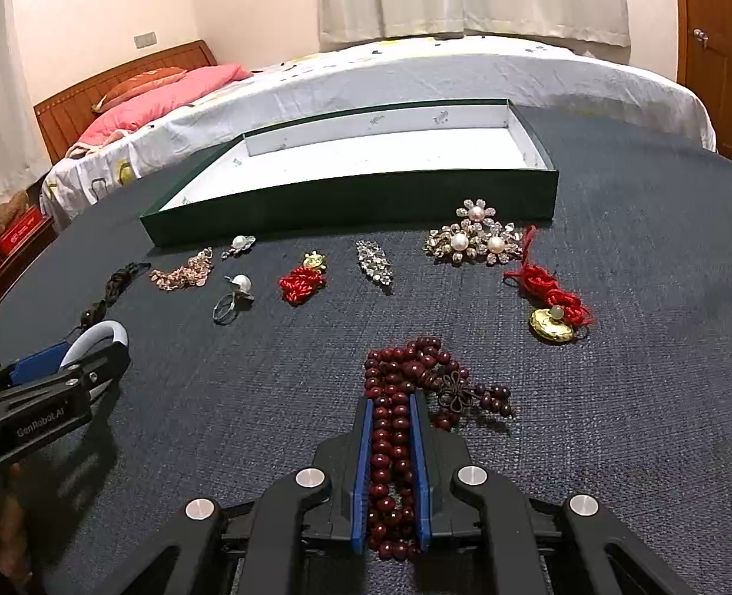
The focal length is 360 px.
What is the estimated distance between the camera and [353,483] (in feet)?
0.233

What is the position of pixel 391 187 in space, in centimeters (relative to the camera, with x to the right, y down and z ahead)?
(1.5, -6.8, 21.5)

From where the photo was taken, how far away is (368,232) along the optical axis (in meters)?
0.231

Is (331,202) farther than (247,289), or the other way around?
(331,202)

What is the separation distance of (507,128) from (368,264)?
0.273 meters

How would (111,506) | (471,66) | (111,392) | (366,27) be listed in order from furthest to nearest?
(366,27)
(471,66)
(111,392)
(111,506)

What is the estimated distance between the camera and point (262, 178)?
35.4cm

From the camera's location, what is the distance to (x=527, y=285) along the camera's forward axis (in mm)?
161

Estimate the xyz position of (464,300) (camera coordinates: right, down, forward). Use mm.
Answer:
(47, 1, 169)

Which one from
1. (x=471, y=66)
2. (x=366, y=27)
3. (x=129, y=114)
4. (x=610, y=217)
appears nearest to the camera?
(x=610, y=217)

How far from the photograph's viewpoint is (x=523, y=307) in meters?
0.158

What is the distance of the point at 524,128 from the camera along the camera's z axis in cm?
27.2

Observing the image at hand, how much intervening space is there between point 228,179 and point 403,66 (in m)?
0.382

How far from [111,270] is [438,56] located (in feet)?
1.902

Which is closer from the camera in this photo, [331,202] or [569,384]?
[569,384]

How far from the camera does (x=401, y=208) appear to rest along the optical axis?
22.4 centimetres

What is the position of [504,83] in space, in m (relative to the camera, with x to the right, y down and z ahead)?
(0.224, -0.364, 0.500)

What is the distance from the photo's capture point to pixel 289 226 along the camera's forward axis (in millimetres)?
251

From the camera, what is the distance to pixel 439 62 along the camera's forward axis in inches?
20.40

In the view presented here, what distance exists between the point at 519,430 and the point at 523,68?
0.601 metres

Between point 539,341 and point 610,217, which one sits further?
point 610,217

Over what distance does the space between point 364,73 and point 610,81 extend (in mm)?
437

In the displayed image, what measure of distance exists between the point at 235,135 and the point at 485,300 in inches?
28.26
